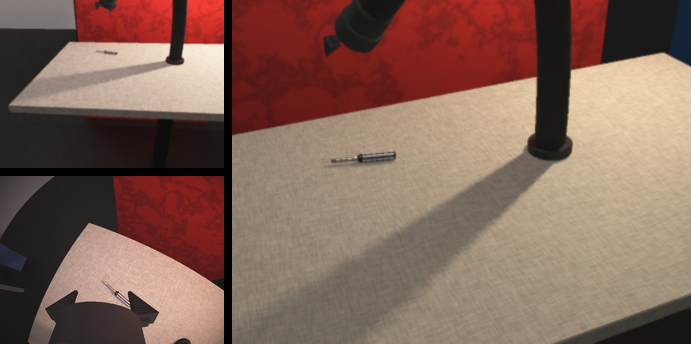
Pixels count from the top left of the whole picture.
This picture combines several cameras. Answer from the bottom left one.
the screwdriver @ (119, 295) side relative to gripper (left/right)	right
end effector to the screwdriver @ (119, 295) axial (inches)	5.9
